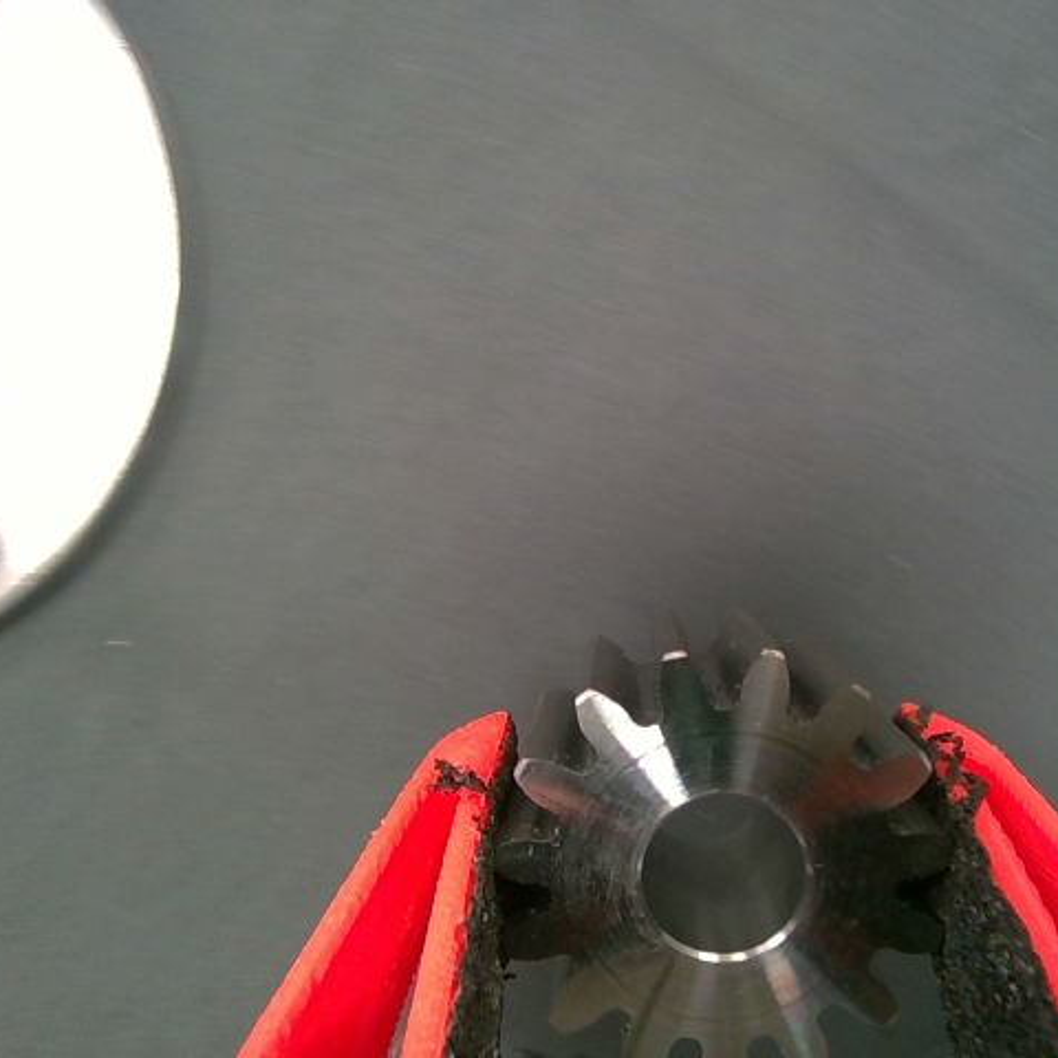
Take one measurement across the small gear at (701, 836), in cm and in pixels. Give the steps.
Physical span: about 4.1 cm
Endpoints: (501, 836), (944, 836)
Apparent span = 944 - 501 = 443 px
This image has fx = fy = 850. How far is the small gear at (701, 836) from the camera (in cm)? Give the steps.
Depth = focal length * physical span / apparent span = 850 * 4.1 / 443 = 7.9 cm
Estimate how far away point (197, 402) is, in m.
0.140
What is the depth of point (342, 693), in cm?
14.5
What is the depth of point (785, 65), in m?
0.141
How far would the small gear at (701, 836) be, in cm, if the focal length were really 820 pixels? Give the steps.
Depth = focal length * physical span / apparent span = 820 * 4.1 / 443 = 7.6 cm
